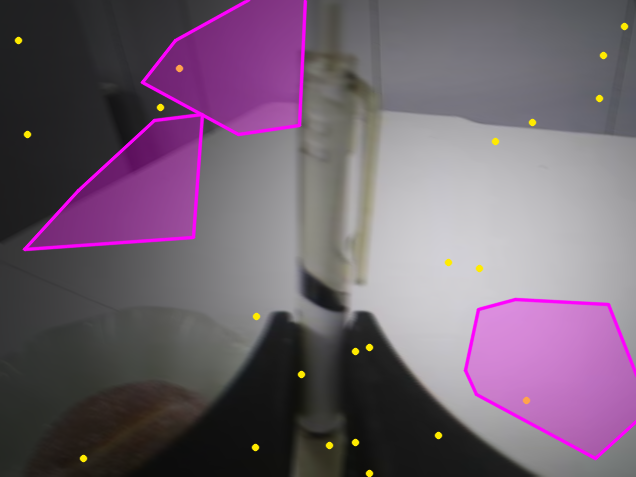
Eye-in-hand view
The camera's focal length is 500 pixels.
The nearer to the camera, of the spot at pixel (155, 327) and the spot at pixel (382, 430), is the spot at pixel (382, 430).
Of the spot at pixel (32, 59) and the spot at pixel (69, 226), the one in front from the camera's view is the spot at pixel (69, 226).
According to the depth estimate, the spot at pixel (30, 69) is 1116mm from the camera.
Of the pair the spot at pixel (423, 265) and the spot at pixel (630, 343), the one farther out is the spot at pixel (423, 265).
